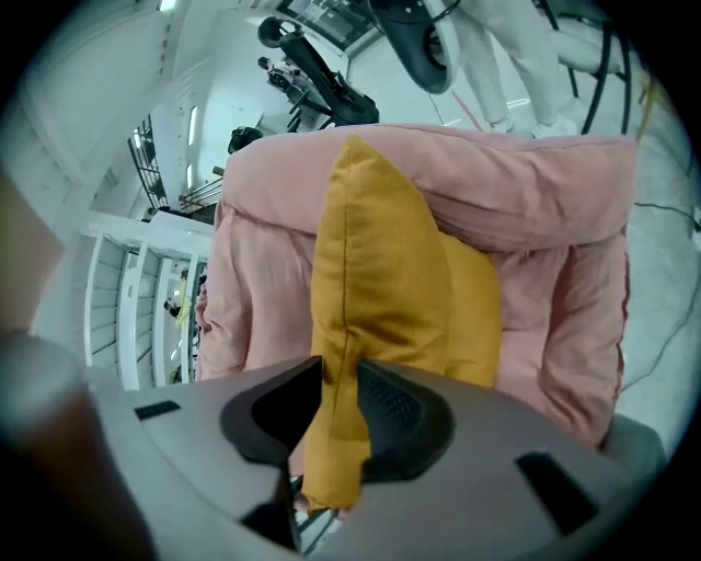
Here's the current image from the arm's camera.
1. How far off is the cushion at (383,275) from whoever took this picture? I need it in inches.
4.2 inches.
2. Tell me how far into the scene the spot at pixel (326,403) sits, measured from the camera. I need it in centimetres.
10.5 centimetres.
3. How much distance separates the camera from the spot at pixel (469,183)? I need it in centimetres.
17.3 centimetres.
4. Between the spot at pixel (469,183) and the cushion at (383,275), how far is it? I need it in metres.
0.202 metres.
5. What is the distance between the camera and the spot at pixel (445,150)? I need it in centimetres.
16.8 centimetres.
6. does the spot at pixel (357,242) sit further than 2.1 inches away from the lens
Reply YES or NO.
YES.
